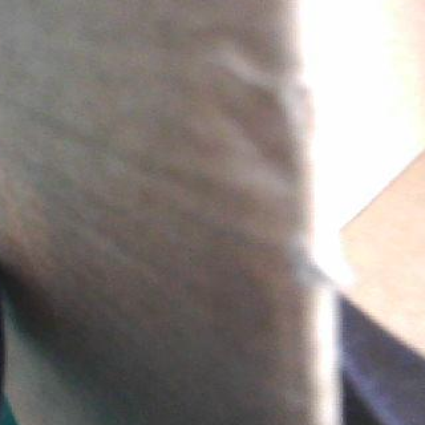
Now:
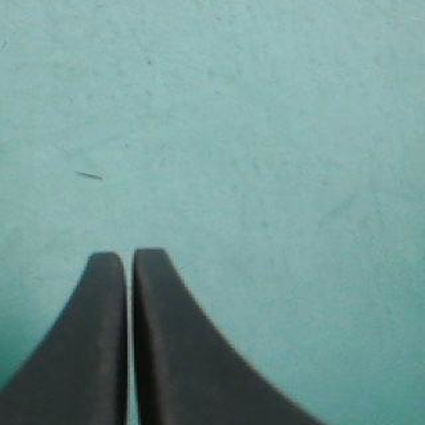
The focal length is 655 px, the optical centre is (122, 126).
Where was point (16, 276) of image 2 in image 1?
out of view
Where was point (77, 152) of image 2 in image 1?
out of view
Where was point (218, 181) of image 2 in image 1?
out of view
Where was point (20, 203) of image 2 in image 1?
out of view
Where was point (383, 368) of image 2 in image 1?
out of view
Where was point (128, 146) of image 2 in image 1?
out of view
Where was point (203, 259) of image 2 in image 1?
out of view
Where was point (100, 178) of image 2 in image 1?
out of view
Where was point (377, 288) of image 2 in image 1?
out of view
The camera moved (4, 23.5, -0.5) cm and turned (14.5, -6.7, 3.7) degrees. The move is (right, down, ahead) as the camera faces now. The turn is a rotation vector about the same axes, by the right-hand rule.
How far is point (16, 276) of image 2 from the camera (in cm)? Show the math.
Same point in image 1: out of view, so can't triangulate
Depth ≈ 21.7 cm
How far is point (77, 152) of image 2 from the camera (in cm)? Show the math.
Same point in image 1: out of view, so can't triangulate
Depth ≈ 23.4 cm
